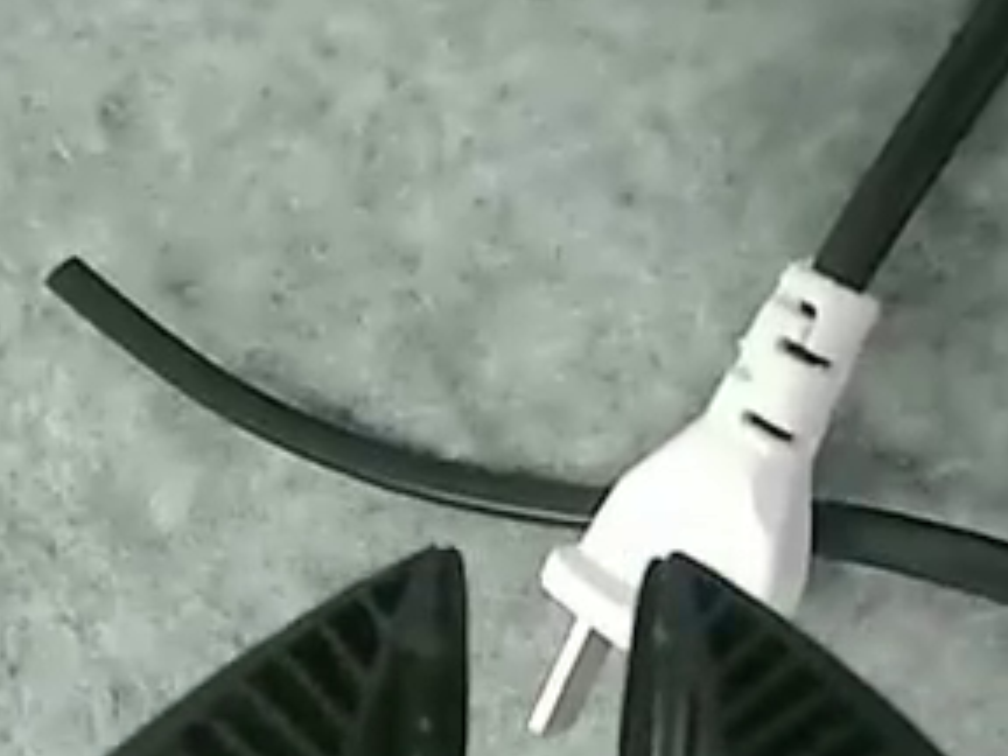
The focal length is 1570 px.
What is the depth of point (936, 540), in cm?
14.3
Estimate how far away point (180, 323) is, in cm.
19.1
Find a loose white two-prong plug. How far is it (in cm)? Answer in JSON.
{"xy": [715, 491], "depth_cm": 14.5}
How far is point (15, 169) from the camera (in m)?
0.201
